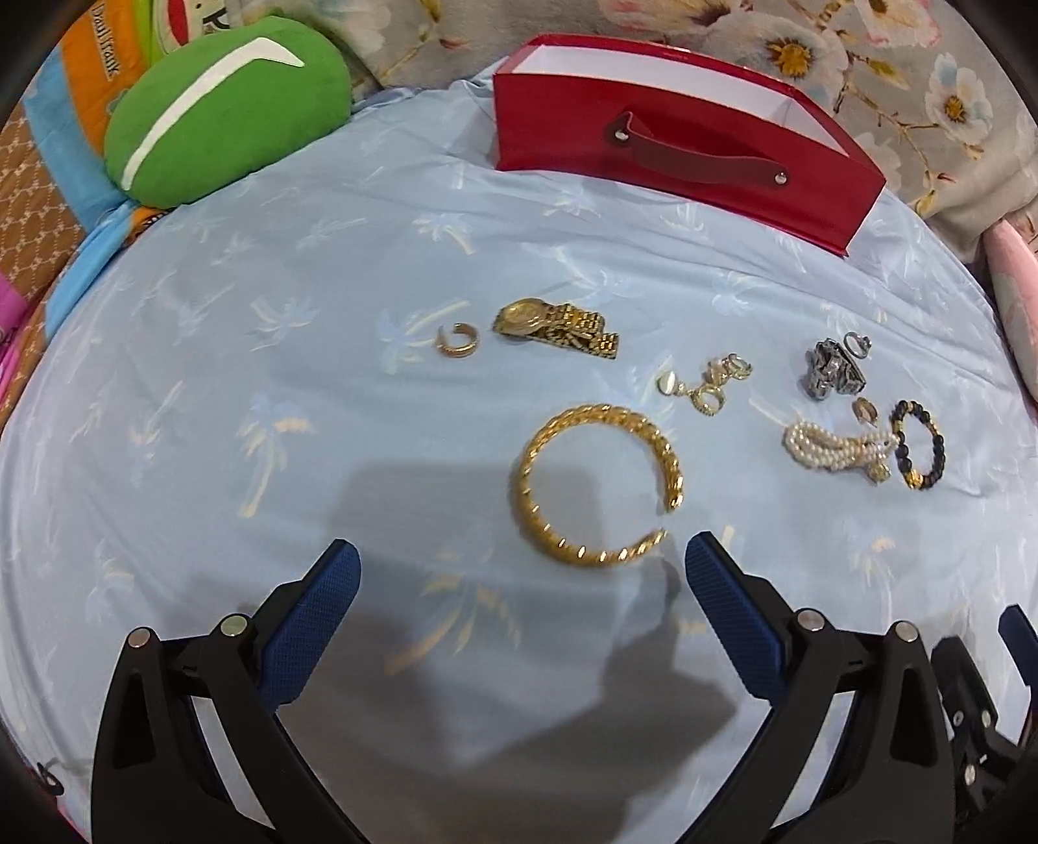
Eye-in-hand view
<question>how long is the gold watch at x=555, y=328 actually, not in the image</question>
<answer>About 0.054 m.</answer>
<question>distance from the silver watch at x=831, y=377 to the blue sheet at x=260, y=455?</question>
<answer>approx 0.259 m</answer>
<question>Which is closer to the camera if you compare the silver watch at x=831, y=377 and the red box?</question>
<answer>That's the silver watch.</answer>
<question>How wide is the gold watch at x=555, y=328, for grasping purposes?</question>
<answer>About 0.019 m across.</answer>
